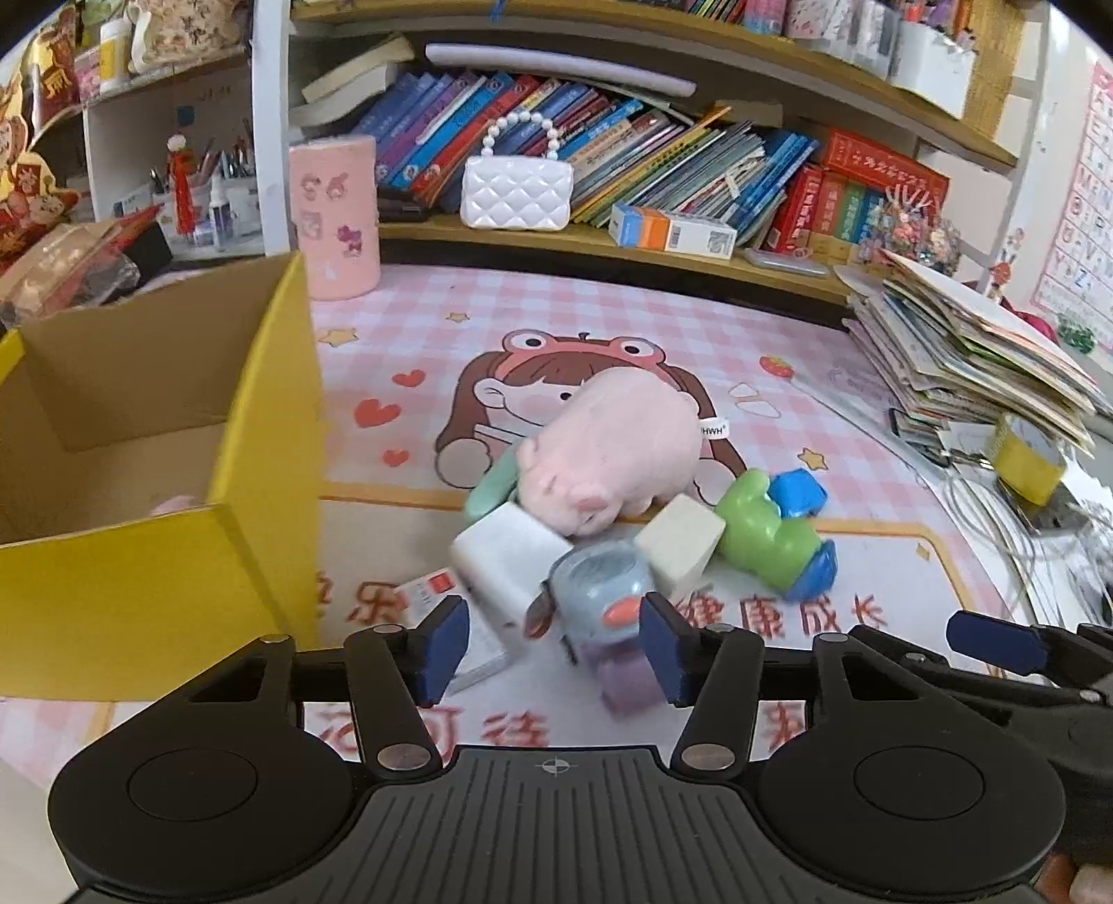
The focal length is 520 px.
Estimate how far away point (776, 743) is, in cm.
21.0
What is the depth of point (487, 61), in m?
0.46
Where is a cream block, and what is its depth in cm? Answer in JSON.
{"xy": [682, 546], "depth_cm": 24.5}
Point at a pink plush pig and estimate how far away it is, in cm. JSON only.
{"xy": [613, 446], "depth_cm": 26.2}
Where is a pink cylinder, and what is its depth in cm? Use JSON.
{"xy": [338, 216], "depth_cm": 42.8}
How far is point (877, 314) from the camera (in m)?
0.51
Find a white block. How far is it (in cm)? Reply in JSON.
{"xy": [508, 557], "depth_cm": 24.6}
